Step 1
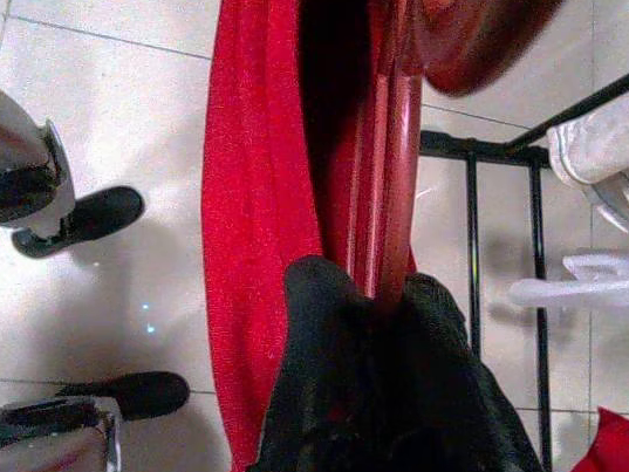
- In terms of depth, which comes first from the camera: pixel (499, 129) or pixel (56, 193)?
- Pixel (56, 193).
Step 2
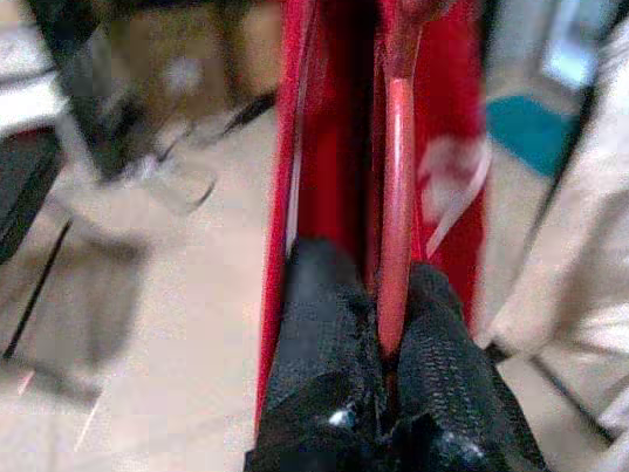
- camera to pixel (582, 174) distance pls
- Roughly 41.7 cm.
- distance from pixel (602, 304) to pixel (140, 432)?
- Roughly 83.2 cm.
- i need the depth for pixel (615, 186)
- Roughly 41.4 cm.
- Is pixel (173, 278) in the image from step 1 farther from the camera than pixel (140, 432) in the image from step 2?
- Nope.
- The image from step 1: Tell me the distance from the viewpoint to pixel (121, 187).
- Roughly 70.9 cm.
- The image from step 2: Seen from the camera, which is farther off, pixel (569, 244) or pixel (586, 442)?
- Pixel (586, 442).
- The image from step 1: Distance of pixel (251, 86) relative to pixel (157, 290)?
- Roughly 61.6 cm.
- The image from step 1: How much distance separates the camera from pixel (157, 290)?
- Roughly 70.9 cm.
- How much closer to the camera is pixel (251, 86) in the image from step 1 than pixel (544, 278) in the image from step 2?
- 33.3 cm.
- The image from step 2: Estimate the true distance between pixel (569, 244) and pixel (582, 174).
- Roughly 7.0 cm.
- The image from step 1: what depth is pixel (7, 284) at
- Roughly 67.8 cm.
